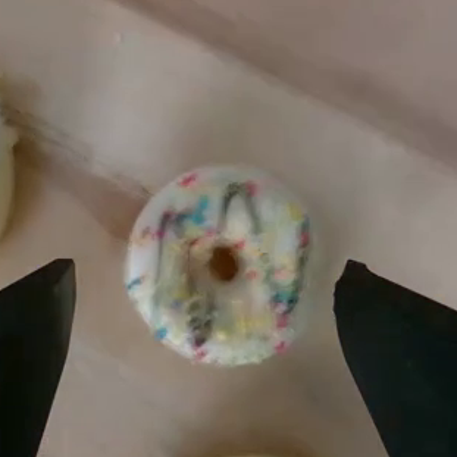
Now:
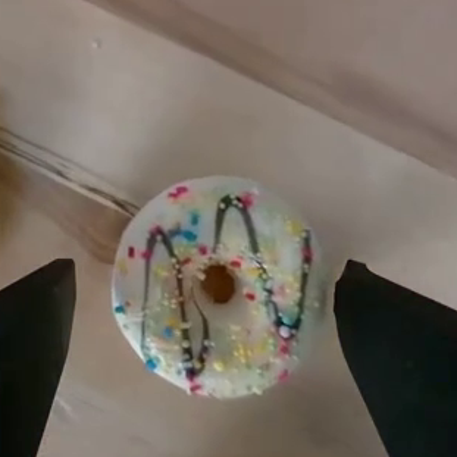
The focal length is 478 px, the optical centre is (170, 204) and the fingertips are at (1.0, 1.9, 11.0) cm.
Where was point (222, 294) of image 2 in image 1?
[226, 272]
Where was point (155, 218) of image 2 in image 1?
[167, 202]
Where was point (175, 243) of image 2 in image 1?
[185, 225]
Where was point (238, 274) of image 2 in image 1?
[241, 254]
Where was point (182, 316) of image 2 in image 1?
[191, 290]
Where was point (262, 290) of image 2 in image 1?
[262, 270]
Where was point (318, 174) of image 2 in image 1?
[320, 162]
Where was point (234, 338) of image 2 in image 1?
[236, 311]
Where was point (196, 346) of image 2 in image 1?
[201, 317]
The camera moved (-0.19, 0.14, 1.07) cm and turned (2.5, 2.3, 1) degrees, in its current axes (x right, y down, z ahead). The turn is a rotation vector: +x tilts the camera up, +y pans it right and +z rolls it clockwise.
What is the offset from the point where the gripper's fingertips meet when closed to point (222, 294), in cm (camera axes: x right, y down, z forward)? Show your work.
In image 1: (226, 272)
Lens distortion: small
With the camera's turn undone = (226, 272) rotated by (-2.5, -2.3, -1) degrees = (208, 292)
Disparity in x = 208 - 222 = -14 px
Pixels from centre = 208 - 170 = 38 px
Depth = (focal length · move right - pixels from centre · move ahead) / disparity = (478 · (-0.19) - 38 · 1.07) / (-14) = (-90.82 - 40.66) / (-14) = -131.48 / (-14) = 9.4 cm
Right of the camera = (x - centre x) · depth / focal length = (222 - 170) · 9.4 / 478 = 1.0 cm
Down from the camera = (y - centre y) · depth / focal length = (294 - 204) · 9.4 / 478 = 1.8 cm
Offset = (right, down, depth) - fingertips = (1.0, 1.8, 9.4) - (1.0, 1.9, 11.0) = (0.0, -0.1, -1.6) cm
Is that point where the fingertips would close? yes
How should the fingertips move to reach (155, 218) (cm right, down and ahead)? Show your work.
In image 1: (167, 202)
Lens distortion: small
With the camera's turn undone = (167, 202) rotated by (-2.5, -2.3, -1) degrees = (148, 223)
Disparity in x = 148 - 155 = -7 px, too small to triangulate
Estimated depth ≈ 10.5 cm
Right of the camera = (x - centre x) · depth / focal length = (155 - 170) · 10.5 / 478 = -0.3 cm
Down from the camera = (y - centre y) · depth / focal length = (218 - 204) · 10.5 / 478 = 0.3 cm
Offset = (right, down, depth) - fingertips = (-0.3, 0.3, 10.5) - (1.0, 1.9, 11.0) = (-1.3, -1.6, -0.5) cm
Is that point where the fingertips would close? maybe
